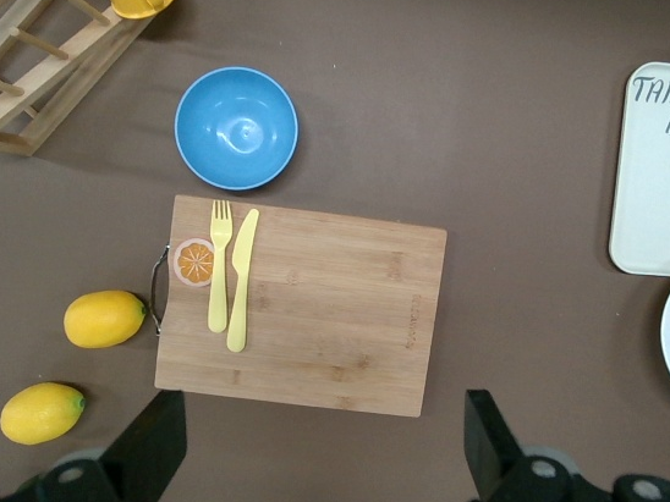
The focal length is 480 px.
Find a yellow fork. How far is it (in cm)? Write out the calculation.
Location: (220, 215)
Opposite edges: (218, 331), (222, 201)
Size in the image = √((222 - 218)² + (331 - 201)²) = 130 px
Real size ≈ 15.7 cm
Distance from the camera = focal length × real size / size in the image = 480 × 15.7 / 130 = 58.0 cm
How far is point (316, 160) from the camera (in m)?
0.579
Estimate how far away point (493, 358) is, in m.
0.603
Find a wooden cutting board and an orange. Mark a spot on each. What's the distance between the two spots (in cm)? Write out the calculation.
Wooden cutting board: pixel (345, 286), depth ≈ 57.7 cm
Orange: pixel (193, 259), depth ≈ 56.4 cm
Offset in the image plane ≈ 18.4 cm
Depth offset = 57.7 - 56.4 = 1.3 cm
Distance = √(offset in the image plane² + depth offset²) = √(18.4² + 1.3²) = 18.4 cm
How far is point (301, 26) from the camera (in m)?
0.569
